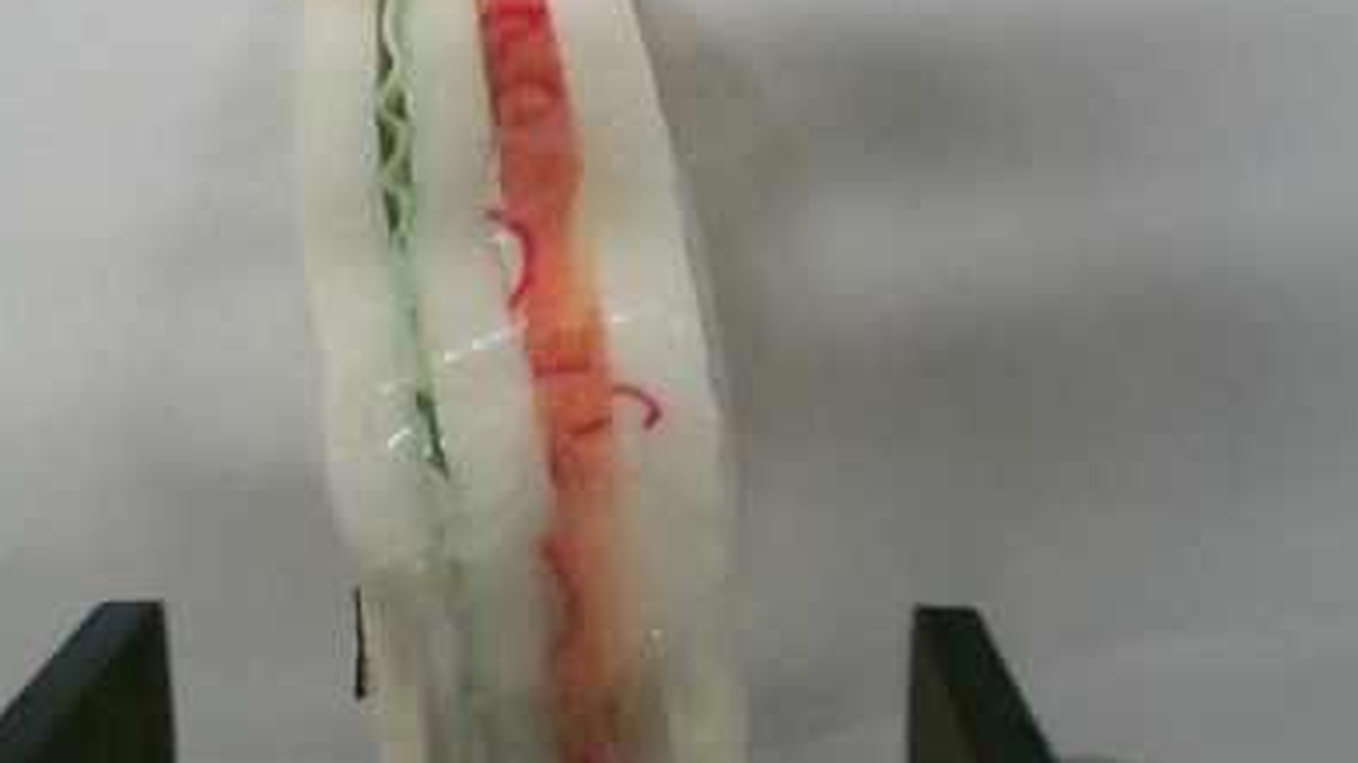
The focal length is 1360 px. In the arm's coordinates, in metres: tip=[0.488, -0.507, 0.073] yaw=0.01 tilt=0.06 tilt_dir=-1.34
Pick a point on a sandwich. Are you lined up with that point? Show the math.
Sandwich: at (519, 467)
Where the gripper would land: (549, 634)
Offset right in the image ≈ -0.003 m
Offset up in the image ≈ 0.020 m
Image right, in the arm's axes = (cos(yaw), sin(yaw)) = (cos(0.01), sin(0.01)) = (1.000, 0.010)
Image up, in the arm's axes = (-sin(yaw), cos(yaw)) = (-0.010, 1.000)
Move = offset right × image right + offset up × image up = -0.003 × (1.000, 0.010) + 0.020 × (-0.010, 1.000) = (-0.003, 0.020) m
Target = tip + move = (0.488, -0.507) + (-0.003, 0.020) = (0.485, -0.487) m
Length of the move = √((-0.003)² + 0.020²) = 0.02022 m
Lined up (within 0.02 m)? 0.02022 ≥ 0.02, so no
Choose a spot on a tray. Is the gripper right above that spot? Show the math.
Tray: at (1205, 47)
Where the gripper would land: (549, 634)
Offset right in the image ≈ 0.105 m
Offset up in the image ≈ 0.062 m
Image right, in the arm's axes = (cos(yaw), sin(yaw)) = (cos(0.01), sin(0.01)) = (1.000, 0.010)
Image up, in the arm's axes = (-sin(yaw), cos(yaw)) = (-0.010, 1.000)
Move = offset right × image right + offset up × image up = 0.105 × (1.000, 0.010) + 0.062 × (-0.010, 1.000) = (0.104, 0.063) m
Target = tip + move = (0.488, -0.507) + (0.104, 0.063) = (0.592, -0.444) m
Length of the move = √(0.104² + 0.063²) = 0.122 m
Lined up (within 0.02 m)? 0.122 ≥ 0.02, so no
